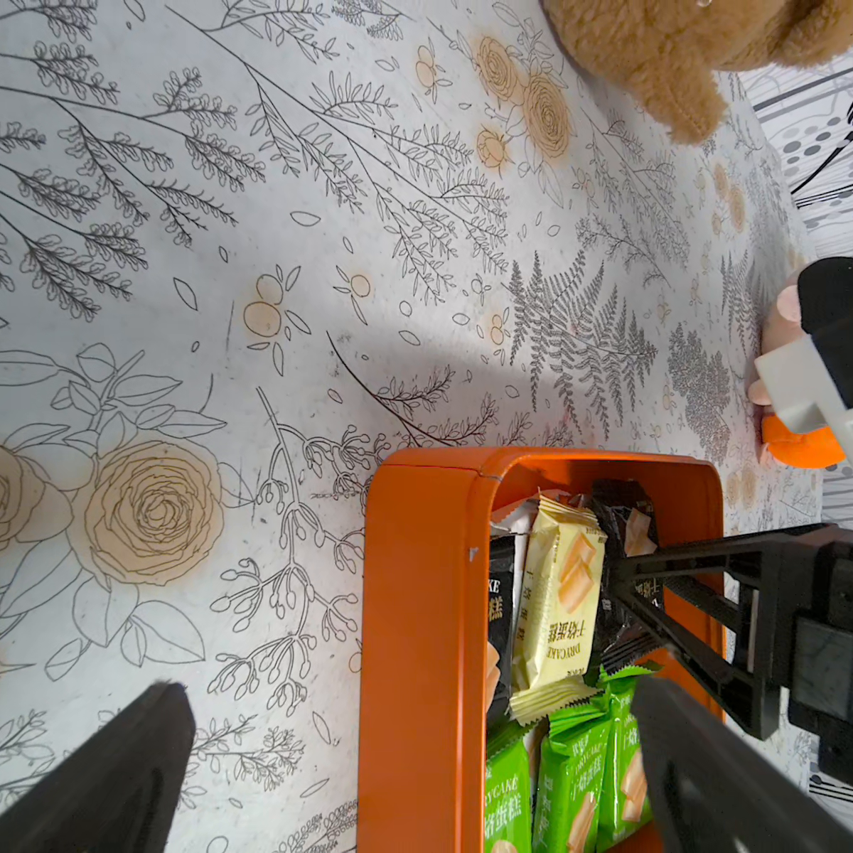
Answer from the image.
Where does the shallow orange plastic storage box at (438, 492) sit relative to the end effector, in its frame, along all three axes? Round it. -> Estimate: 1 cm right, 0 cm up and 7 cm forward.
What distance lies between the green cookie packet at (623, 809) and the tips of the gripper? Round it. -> Close to 21 cm.
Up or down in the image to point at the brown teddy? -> That's a move up.
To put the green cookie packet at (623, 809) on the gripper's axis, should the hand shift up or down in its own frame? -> In the end effector's frame, the vertical direction toward the green cookie packet at (623, 809) is down.
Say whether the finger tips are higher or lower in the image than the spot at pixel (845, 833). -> The finger tips are higher in the image.
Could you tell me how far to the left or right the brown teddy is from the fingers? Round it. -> Estimate: 13 cm right.
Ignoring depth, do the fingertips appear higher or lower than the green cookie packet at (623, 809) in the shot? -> The fingertips are higher in the shot.
